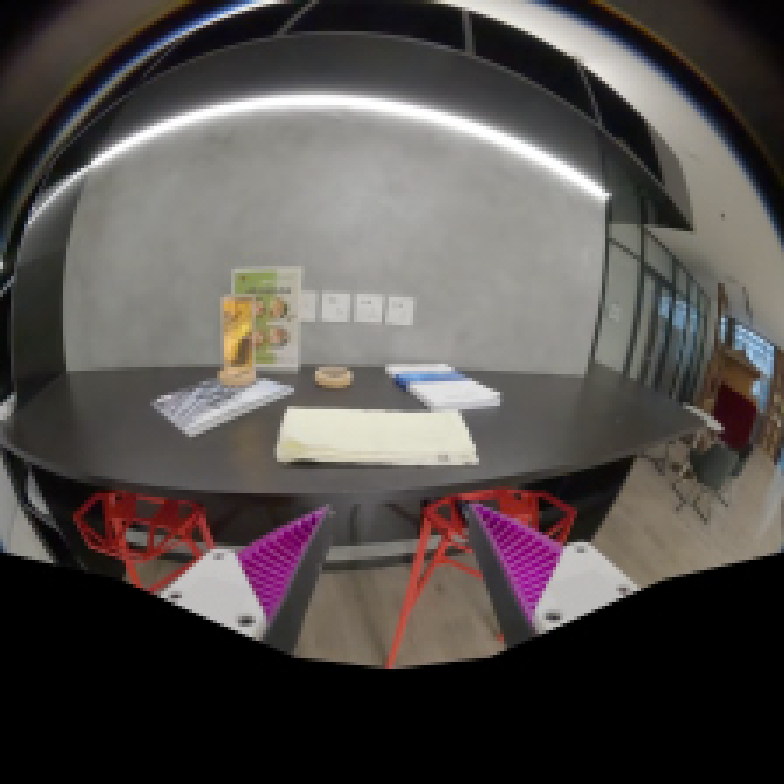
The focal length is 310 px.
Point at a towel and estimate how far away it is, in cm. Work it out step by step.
Position in the image: (372, 446)
Edges: (281, 434), (470, 439)
Size in the image = √((470 - 281)² + (439 - 434)²) = 189 px
Physical size ≈ 34.6 cm
Distance = focal length · physical size / size in the image = 310 · 34.6 / 189 = 56.8 cm
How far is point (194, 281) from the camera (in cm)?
75.8
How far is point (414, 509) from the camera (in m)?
1.396
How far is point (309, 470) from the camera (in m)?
0.461
